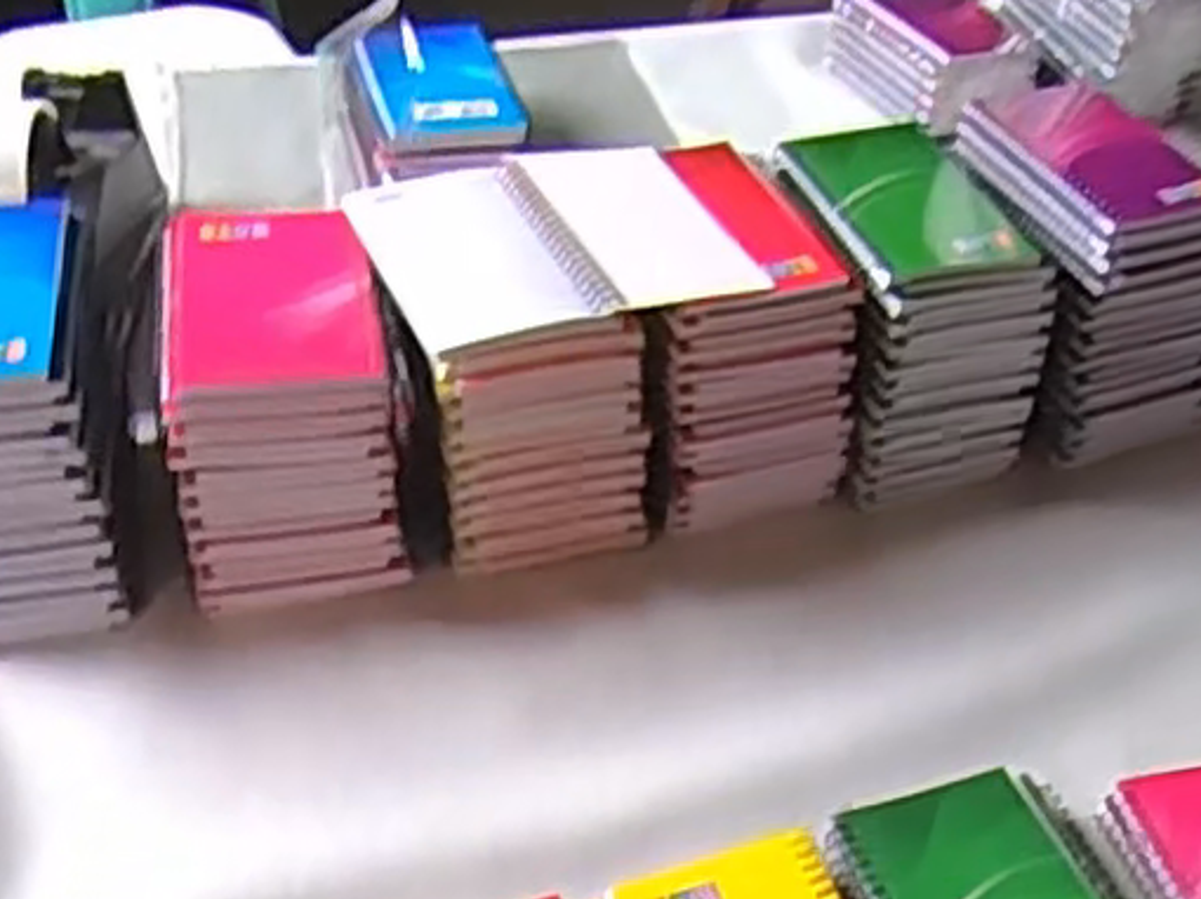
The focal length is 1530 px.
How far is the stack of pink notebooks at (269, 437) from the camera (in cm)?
70.3
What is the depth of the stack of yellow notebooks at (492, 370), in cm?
72.4
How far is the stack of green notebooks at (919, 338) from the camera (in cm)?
78.7
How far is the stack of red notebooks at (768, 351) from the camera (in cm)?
76.2
